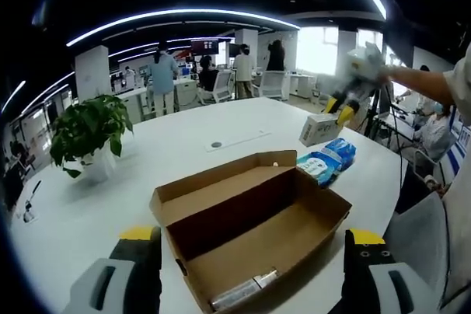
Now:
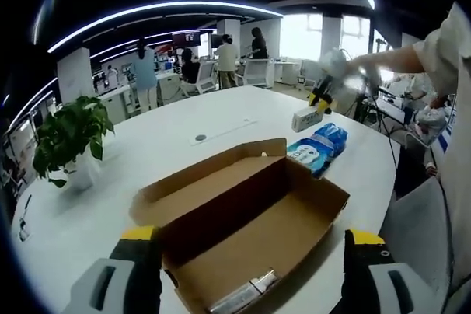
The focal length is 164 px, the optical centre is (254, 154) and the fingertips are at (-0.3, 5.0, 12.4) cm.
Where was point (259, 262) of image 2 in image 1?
[263, 261]
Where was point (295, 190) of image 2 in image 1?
[302, 198]
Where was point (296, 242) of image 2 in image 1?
[299, 246]
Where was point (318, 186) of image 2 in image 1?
[323, 196]
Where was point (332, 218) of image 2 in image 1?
[334, 224]
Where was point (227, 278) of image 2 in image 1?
[231, 274]
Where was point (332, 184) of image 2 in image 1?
[336, 195]
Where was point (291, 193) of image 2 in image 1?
[298, 202]
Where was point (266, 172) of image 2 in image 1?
[276, 180]
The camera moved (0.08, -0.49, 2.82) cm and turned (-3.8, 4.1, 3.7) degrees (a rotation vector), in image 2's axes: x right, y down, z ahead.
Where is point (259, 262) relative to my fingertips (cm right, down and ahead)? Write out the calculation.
In image 1: (263, 261)
Lens distortion: too large to triangulate
Depth ≈ 23.2 cm
Right of the camera ≈ 0.9 cm
Down from the camera ≈ 17.9 cm
From the fingertips = (right, down, depth) - fingertips = (0.9, 17.9, 23.2) - (-0.3, 5.0, 12.4) = (1.2, 12.9, 10.8) cm
Between the fingers? no
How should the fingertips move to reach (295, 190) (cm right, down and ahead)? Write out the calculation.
In image 1: (302, 198)
Lens distortion: small
Without the rotation = (302, 198) rotated by (3.8, -4.1, -3.7) degrees = (291, 183)
Shift in y = 183 - 190 = -7 px, too small to triangulate
Depth ≈ 34.1 cm
Right of the camera ≈ 8.9 cm
Down from the camera ≈ 7.6 cm
From the fingertips = (right, down, depth) - fingertips = (8.9, 7.6, 34.1) - (-0.3, 5.0, 12.4) = (9.2, 2.6, 21.7) cm
Between the fingers? no
